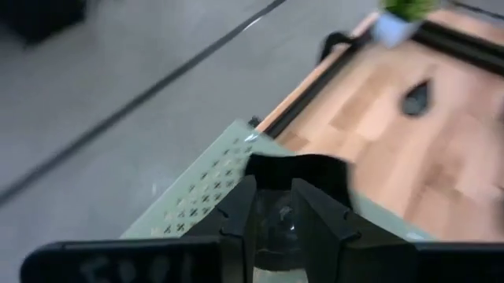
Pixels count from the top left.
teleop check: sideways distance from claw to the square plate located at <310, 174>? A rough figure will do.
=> right: 36 mm
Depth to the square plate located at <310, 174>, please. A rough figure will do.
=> 211 mm
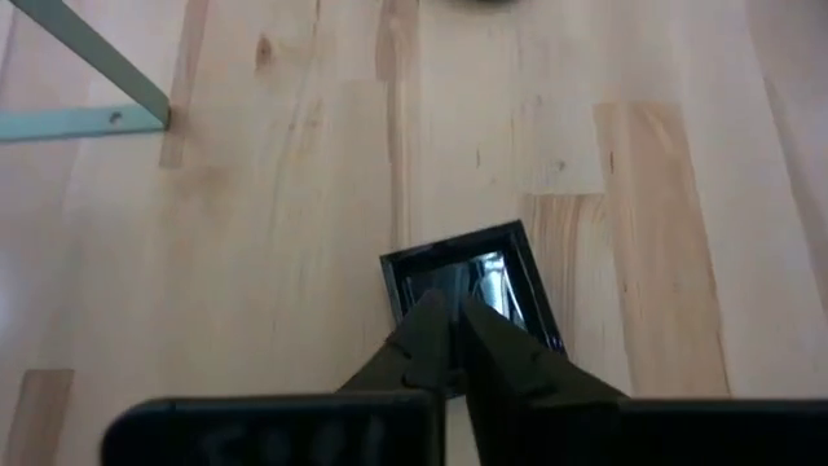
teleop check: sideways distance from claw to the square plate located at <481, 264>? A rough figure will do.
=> right: 17 mm
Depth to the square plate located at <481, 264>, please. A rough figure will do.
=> 180 mm
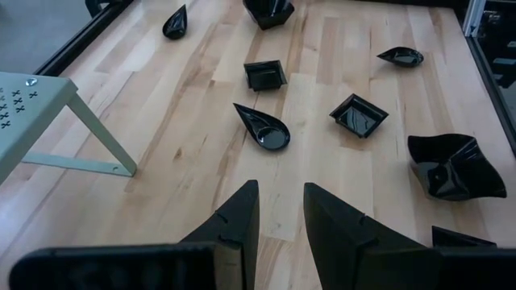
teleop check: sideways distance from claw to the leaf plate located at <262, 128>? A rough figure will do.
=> left: 8 mm
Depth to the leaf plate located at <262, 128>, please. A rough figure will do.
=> 365 mm
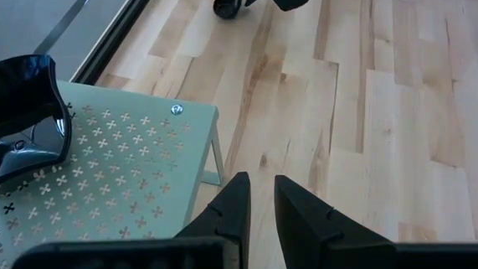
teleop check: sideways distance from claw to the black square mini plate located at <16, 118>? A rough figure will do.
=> left: 174 mm
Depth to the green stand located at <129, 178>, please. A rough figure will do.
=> 182 mm
